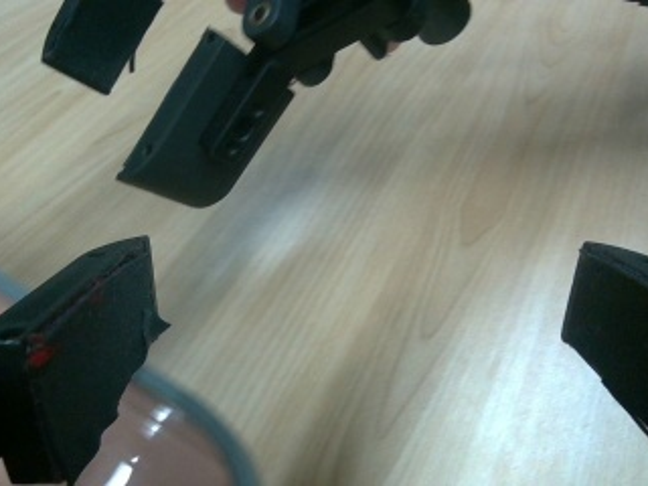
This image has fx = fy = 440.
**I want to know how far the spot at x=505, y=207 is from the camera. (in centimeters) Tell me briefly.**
About 24.9 cm.

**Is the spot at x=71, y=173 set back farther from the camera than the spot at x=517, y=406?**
Yes.

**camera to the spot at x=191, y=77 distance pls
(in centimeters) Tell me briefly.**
Close to 9.5 cm.

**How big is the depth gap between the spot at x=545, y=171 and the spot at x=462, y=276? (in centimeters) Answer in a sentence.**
My estimate is 3.9 cm.

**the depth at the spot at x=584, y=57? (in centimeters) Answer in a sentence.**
Its depth is about 32.3 cm.

